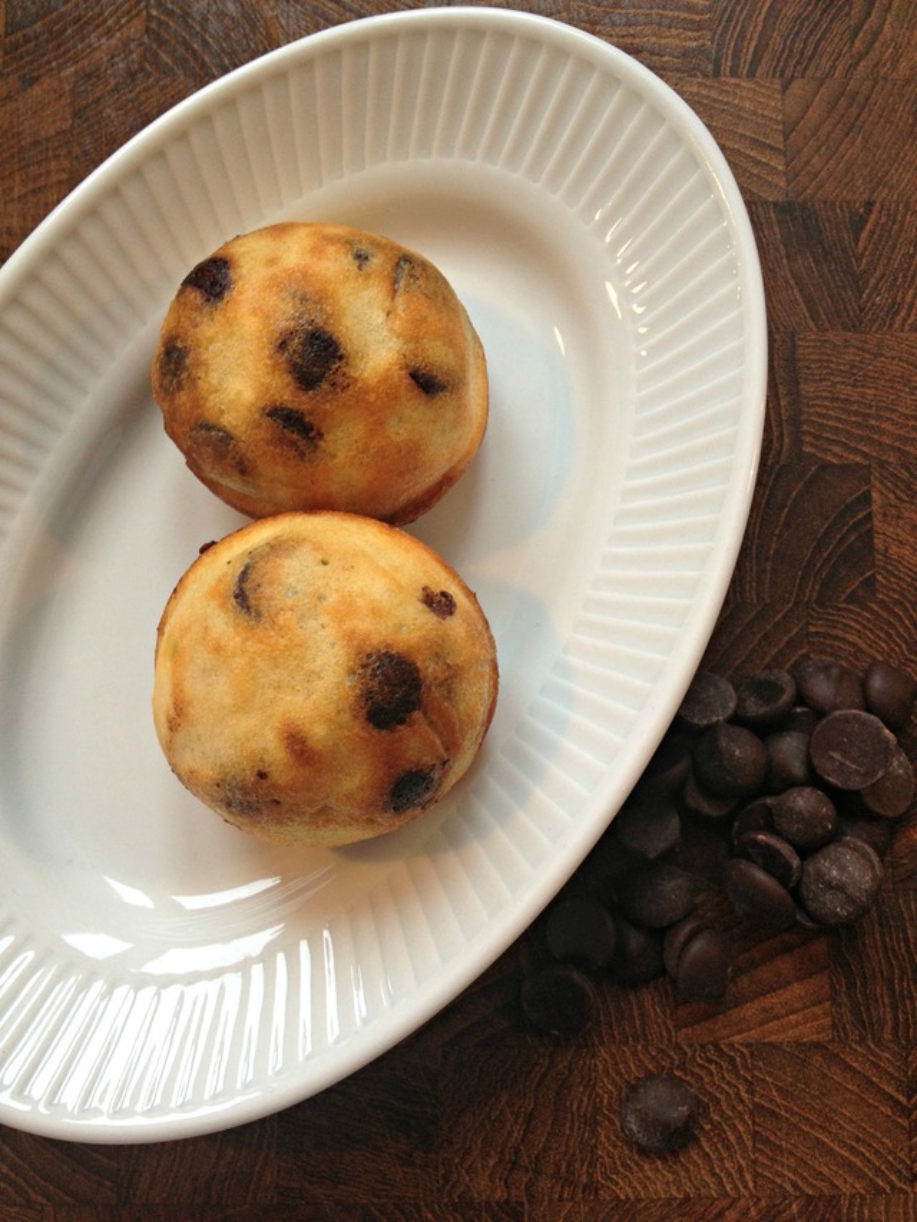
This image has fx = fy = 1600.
### What's the minimum gripper opening that fits around the golden brown crust at pixel <323, 679>? [centimeters] Round it. Digits only.
5

